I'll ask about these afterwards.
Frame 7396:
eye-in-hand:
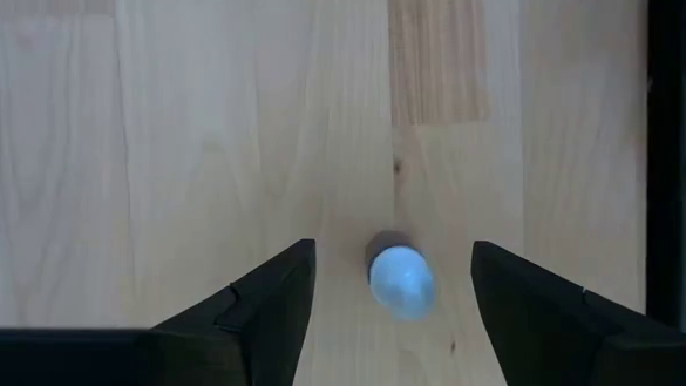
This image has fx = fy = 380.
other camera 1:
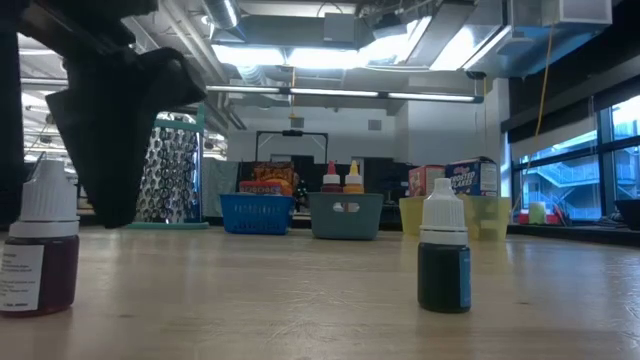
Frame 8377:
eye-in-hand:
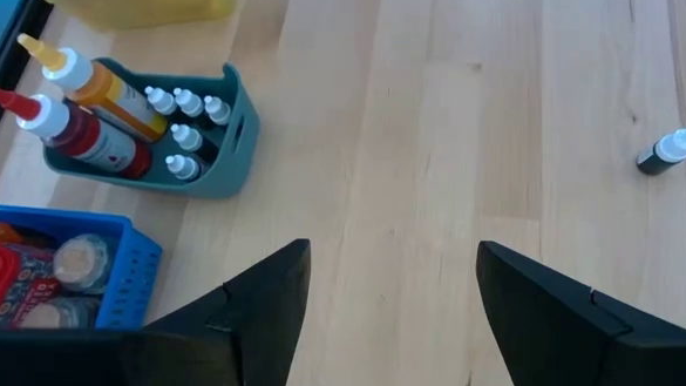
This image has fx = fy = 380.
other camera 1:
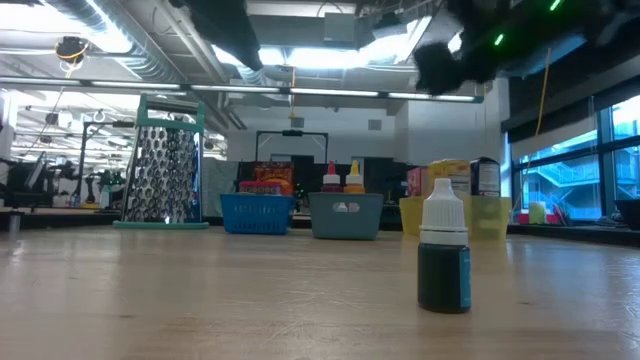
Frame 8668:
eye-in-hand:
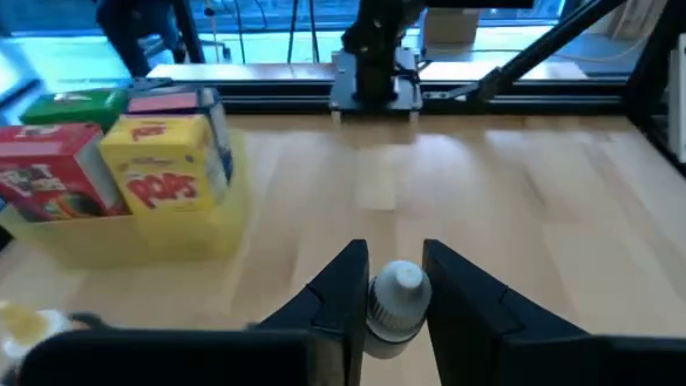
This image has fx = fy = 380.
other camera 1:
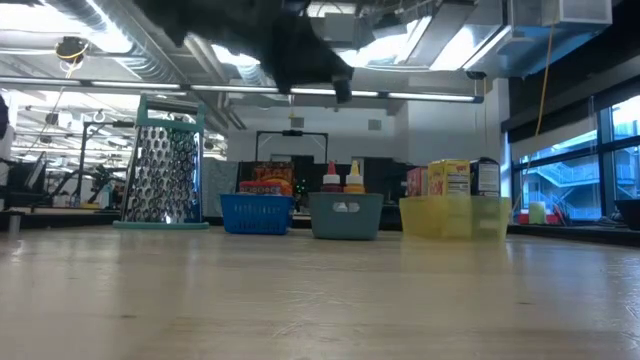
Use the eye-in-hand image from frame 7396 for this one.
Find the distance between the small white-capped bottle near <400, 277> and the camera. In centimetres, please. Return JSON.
{"estimate_cm": 10.1}
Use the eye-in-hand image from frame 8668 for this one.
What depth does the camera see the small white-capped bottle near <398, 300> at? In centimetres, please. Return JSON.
{"estimate_cm": 8.6}
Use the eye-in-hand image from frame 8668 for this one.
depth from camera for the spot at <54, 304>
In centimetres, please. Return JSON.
{"estimate_cm": 32.9}
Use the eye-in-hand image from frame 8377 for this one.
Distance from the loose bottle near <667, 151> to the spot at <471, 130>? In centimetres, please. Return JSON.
{"estimate_cm": 12.5}
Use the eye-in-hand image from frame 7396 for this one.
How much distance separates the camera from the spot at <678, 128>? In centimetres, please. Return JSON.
{"estimate_cm": 13.2}
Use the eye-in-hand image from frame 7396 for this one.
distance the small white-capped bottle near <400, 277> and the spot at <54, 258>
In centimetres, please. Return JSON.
{"estimate_cm": 12.4}
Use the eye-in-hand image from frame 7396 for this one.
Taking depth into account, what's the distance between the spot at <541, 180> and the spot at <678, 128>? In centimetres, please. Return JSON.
{"estimate_cm": 5.3}
